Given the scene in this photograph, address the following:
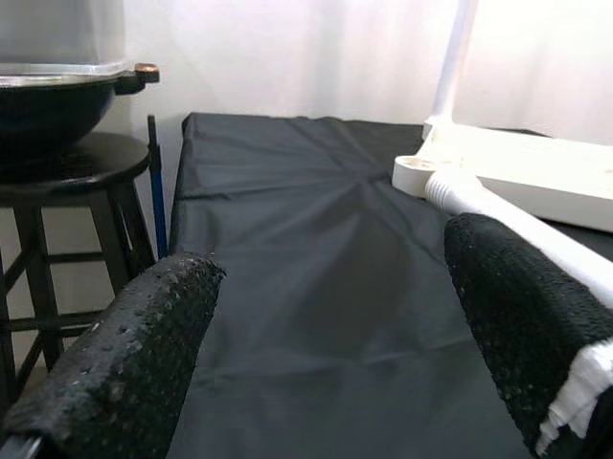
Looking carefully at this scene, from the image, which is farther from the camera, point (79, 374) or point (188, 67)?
point (188, 67)

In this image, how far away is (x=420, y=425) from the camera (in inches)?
6.41

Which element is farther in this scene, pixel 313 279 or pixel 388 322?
pixel 313 279

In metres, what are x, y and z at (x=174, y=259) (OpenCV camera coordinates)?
(-0.030, 0.008, 0.087)

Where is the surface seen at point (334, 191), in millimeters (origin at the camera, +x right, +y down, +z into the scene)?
(26, -36, 415)

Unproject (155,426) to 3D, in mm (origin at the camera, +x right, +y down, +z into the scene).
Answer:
(-27, 35, 67)

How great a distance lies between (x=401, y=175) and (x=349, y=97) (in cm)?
49.7

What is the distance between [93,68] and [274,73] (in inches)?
15.12

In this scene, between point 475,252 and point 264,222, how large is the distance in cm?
25.5

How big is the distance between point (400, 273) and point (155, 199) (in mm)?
592

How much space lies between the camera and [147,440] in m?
0.065

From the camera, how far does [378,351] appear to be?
0.667 ft

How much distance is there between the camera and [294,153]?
0.535 m

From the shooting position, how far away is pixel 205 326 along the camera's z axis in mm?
92

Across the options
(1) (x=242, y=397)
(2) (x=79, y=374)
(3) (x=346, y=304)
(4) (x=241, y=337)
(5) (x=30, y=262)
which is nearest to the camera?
(2) (x=79, y=374)

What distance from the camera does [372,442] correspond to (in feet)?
0.504

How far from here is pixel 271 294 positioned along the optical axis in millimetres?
239

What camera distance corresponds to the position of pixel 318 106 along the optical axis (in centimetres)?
88.0

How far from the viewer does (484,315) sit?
8.2 centimetres

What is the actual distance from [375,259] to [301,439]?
0.160 metres

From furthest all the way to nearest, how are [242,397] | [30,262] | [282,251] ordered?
[30,262], [282,251], [242,397]

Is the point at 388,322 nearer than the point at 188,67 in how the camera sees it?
Yes

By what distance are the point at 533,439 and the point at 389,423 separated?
10.6 centimetres
